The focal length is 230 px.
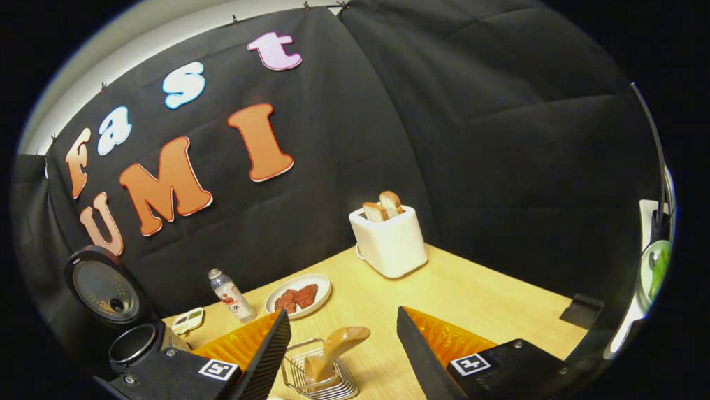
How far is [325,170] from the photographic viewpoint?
31.60 inches

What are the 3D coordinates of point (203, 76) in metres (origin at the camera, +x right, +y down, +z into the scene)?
(-0.583, -0.574, 0.605)

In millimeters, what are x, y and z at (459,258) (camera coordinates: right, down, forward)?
(255, 155, 484)

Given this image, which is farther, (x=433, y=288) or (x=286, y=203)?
(x=286, y=203)

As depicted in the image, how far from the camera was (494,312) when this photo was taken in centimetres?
28.1

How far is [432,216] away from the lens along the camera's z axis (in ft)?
3.080

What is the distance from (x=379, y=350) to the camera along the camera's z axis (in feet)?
0.977

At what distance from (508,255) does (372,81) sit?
92.1cm

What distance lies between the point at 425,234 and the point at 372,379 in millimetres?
780

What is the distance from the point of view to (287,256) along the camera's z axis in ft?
2.570

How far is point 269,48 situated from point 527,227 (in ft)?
3.950

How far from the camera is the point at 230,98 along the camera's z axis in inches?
25.98

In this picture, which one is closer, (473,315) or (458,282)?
(473,315)

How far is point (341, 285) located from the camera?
0.567 m

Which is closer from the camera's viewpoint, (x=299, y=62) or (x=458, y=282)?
(x=458, y=282)

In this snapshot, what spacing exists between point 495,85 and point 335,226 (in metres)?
0.776

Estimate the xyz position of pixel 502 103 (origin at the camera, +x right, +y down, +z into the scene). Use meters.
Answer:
(0.427, -0.319, 0.482)

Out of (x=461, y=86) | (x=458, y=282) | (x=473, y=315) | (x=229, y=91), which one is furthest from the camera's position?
(x=229, y=91)

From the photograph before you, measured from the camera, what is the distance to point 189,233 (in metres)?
0.652

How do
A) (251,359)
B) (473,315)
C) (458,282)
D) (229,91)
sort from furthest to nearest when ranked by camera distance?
(229,91) → (458,282) → (473,315) → (251,359)

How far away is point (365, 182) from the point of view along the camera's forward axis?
852 millimetres

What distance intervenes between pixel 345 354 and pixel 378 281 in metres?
0.243

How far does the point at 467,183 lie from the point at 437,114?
291 millimetres
